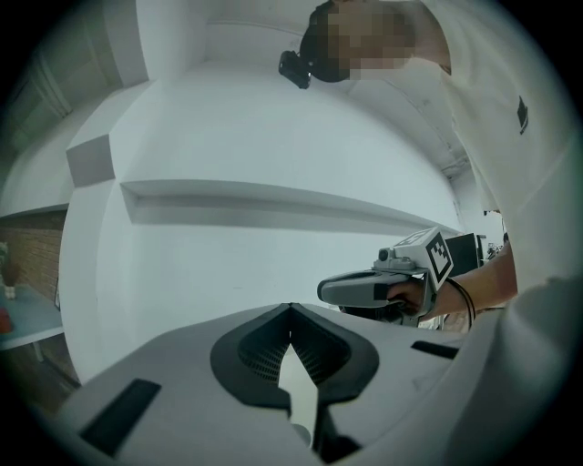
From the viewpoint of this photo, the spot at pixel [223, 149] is 525mm away.
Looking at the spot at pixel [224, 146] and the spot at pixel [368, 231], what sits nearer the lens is the spot at pixel [224, 146].
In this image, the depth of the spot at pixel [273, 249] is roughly 663mm.
